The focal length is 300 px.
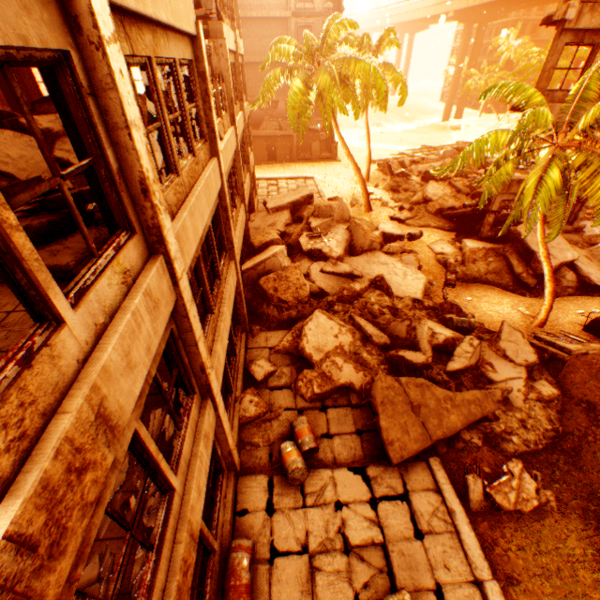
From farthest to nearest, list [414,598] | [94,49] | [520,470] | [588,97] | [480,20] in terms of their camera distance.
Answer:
[480,20]
[588,97]
[520,470]
[414,598]
[94,49]

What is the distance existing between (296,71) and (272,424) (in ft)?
67.2

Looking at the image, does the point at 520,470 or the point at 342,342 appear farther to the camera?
the point at 342,342

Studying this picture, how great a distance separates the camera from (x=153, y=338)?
3.31 metres

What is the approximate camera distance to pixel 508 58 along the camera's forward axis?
201 ft

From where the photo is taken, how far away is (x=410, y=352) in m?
9.55

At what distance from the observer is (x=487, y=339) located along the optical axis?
37.4 feet

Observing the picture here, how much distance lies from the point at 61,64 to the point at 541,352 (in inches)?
597

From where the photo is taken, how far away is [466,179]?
22.6 m

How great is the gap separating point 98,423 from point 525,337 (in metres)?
13.8

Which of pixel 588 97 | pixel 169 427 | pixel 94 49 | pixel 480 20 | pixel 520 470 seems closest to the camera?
pixel 94 49

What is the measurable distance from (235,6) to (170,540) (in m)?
23.2

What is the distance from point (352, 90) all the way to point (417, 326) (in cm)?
1539

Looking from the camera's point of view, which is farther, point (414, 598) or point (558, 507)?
point (558, 507)

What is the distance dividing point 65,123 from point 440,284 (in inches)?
624

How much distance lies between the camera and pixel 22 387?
178cm

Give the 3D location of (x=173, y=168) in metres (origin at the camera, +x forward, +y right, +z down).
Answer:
(4.86, -2.04, -2.14)

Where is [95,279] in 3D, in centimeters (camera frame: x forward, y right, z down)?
(260, -178, -17)

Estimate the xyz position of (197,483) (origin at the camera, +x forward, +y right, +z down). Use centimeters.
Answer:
(454, -155, 277)

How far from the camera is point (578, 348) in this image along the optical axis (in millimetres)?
10211

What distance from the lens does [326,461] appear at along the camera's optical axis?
318 inches

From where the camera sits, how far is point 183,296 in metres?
4.16
